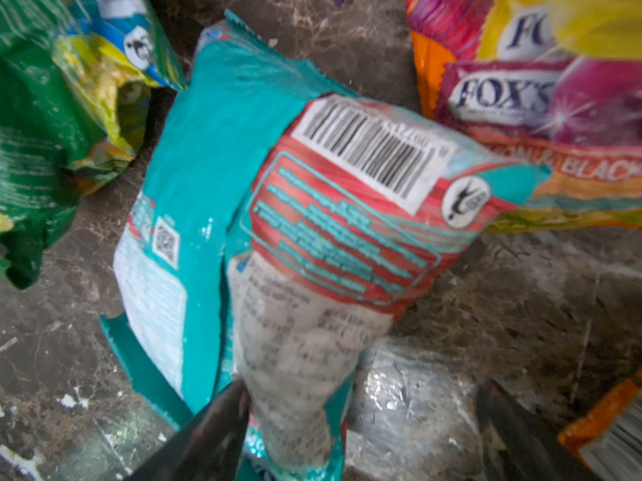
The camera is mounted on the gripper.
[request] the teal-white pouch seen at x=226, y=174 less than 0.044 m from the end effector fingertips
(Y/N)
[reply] N
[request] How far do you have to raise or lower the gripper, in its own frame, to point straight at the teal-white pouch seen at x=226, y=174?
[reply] up: 0.070 m
